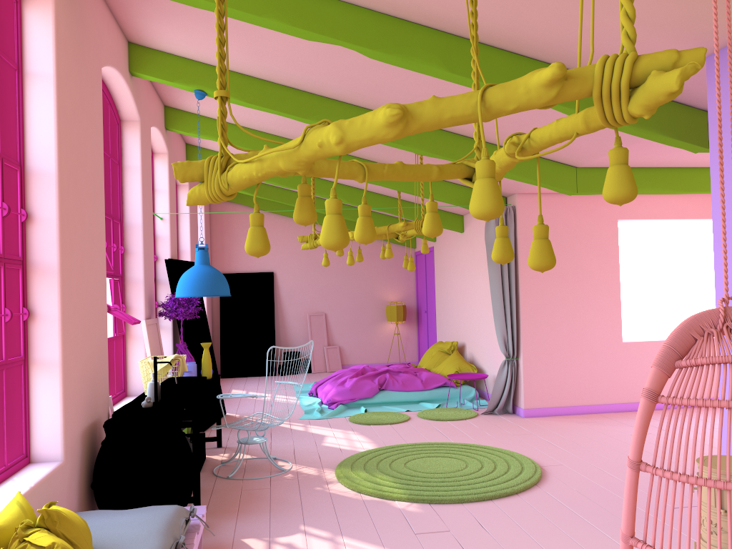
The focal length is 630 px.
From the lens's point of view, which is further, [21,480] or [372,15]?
[372,15]

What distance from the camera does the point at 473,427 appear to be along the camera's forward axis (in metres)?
7.78

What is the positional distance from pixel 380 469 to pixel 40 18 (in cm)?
444

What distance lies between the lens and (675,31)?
3.69 metres

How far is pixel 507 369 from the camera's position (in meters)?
8.50

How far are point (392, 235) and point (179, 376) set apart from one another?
3738 millimetres

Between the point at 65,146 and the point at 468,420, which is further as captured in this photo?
the point at 468,420

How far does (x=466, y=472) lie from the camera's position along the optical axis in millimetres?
5670

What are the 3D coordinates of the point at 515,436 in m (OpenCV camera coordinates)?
(1.70, 1.76, 7.23)

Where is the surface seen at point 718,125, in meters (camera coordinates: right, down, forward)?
(1.13, -0.50, 2.03)

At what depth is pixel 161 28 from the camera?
5.49 metres

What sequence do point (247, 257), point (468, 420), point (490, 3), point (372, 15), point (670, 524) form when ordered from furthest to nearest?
point (247, 257), point (468, 420), point (372, 15), point (490, 3), point (670, 524)

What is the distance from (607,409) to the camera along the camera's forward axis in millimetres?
8413

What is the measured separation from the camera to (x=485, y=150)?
72.2 inches

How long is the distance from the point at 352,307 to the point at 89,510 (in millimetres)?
9833

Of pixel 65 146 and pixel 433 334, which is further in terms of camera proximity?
pixel 433 334

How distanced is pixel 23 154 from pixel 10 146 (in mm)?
152

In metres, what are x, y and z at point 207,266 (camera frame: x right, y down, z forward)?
(-1.51, -0.15, 6.05)

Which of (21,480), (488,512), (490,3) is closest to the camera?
(21,480)

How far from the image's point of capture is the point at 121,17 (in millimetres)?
5441

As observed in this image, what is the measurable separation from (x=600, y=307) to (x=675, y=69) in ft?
23.8

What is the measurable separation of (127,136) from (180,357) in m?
2.37

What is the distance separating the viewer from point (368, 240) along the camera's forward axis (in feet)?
9.05
